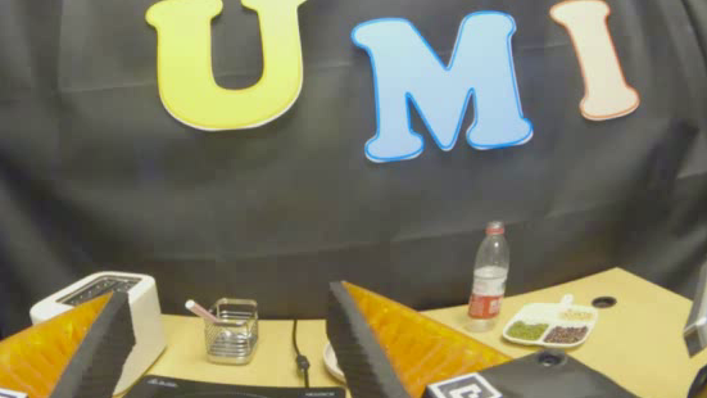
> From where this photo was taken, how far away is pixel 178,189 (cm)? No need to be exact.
78 cm.
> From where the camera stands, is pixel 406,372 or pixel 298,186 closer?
Pixel 406,372.
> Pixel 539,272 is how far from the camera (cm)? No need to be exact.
89 cm.
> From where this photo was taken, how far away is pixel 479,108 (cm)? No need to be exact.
84 cm.
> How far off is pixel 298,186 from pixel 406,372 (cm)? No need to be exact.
72 cm.
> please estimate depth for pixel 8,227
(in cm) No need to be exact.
73 cm.
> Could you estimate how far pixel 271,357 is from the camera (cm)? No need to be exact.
69 cm.
